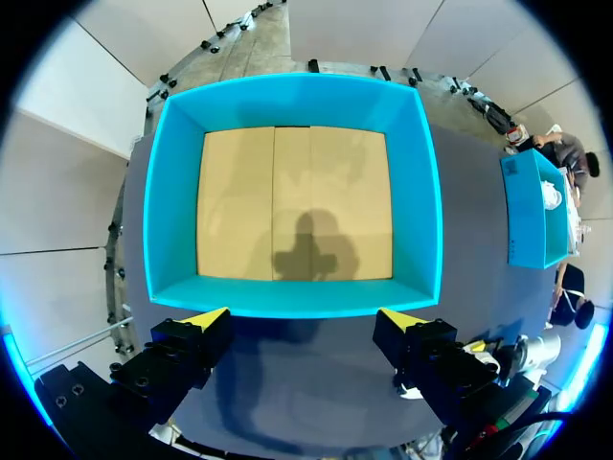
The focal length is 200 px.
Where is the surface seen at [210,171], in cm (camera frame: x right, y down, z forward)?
(-17.6, -11.9, 33.6)

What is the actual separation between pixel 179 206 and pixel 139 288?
0.828ft

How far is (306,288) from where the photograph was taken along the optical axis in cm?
29.2

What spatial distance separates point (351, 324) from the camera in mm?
343

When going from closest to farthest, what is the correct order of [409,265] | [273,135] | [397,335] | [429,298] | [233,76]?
[397,335] < [429,298] < [409,265] < [273,135] < [233,76]

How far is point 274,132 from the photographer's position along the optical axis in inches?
13.33

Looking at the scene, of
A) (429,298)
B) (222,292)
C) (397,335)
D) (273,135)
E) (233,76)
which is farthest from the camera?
(233,76)

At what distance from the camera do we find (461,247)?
0.346 meters

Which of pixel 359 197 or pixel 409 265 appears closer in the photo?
pixel 409 265

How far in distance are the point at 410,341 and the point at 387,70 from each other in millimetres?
1871

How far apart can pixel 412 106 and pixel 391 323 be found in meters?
0.288

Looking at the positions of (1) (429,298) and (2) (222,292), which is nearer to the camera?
(1) (429,298)

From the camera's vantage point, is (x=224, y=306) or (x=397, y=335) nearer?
(x=397, y=335)

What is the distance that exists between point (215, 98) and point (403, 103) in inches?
11.30

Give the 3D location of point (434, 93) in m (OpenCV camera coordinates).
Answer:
(1.119, -1.220, 1.159)

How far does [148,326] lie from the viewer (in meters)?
0.338

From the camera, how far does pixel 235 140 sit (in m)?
0.337

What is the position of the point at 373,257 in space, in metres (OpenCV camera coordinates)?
(0.119, 0.040, 0.340)

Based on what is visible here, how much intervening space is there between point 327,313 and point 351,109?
302mm

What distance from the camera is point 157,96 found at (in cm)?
112.1

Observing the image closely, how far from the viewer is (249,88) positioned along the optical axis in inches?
8.83

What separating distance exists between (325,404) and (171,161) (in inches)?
22.35

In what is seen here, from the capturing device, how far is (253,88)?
0.225 m
